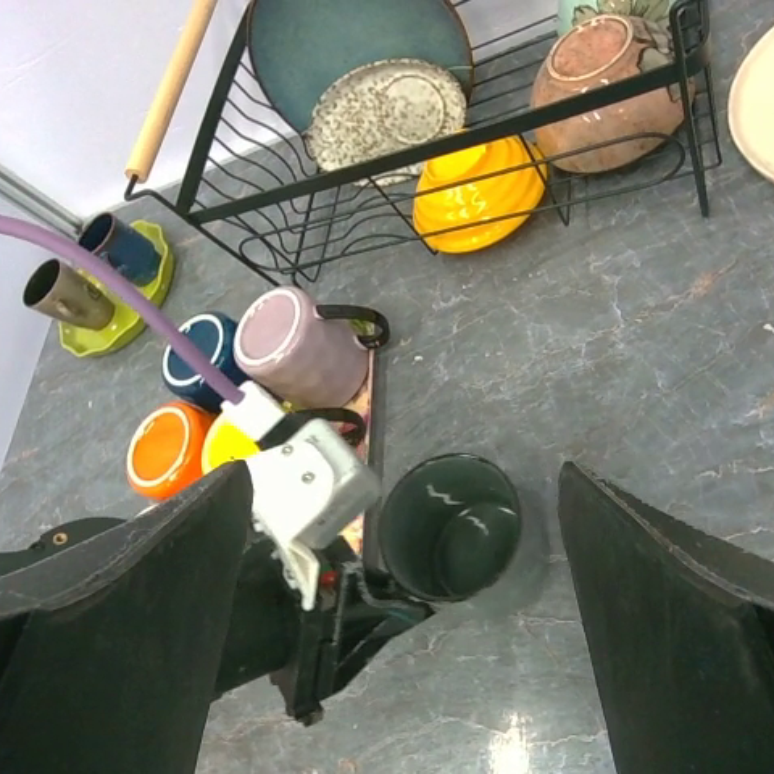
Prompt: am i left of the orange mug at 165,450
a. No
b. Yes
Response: a

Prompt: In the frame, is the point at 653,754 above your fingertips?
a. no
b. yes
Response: a

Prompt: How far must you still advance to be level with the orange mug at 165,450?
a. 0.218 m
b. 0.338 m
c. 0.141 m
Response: a

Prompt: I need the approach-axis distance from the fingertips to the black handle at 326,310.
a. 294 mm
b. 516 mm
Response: a

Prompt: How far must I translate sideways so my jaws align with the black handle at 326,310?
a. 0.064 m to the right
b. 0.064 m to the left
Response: b

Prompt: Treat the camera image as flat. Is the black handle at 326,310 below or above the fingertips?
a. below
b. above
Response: b

